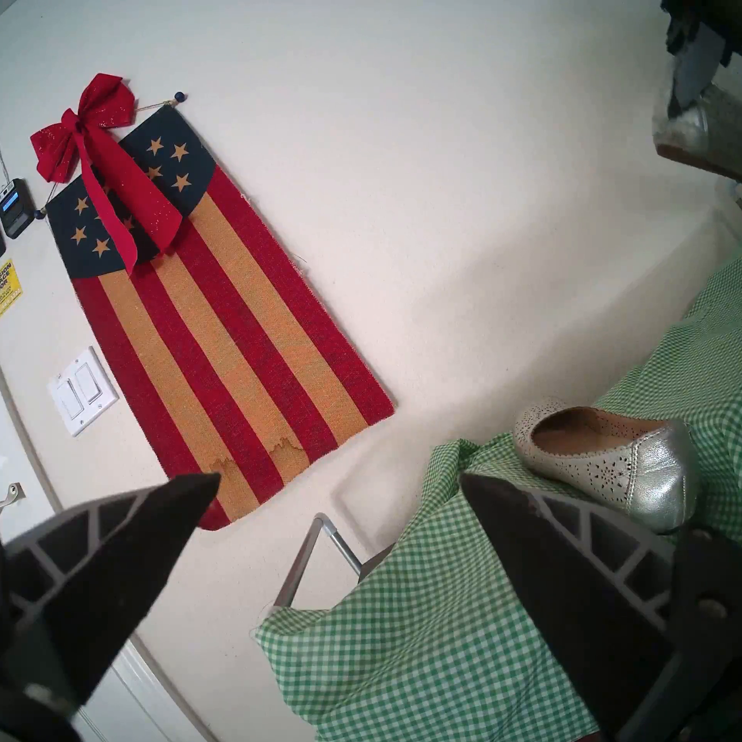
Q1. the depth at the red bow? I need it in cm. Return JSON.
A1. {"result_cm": 64.4}

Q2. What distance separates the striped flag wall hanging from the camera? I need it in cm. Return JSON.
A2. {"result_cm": 56.3}

